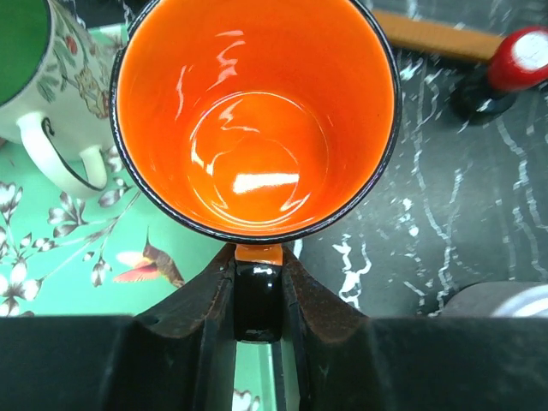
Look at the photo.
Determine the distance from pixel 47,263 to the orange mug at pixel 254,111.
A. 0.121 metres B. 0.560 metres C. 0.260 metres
C

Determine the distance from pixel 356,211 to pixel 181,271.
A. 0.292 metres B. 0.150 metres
B

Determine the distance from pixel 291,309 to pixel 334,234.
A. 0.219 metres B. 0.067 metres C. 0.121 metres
A

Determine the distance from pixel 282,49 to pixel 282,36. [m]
0.006 metres

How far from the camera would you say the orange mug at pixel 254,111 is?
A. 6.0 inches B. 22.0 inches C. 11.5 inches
A

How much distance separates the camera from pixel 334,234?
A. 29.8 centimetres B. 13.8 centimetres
A

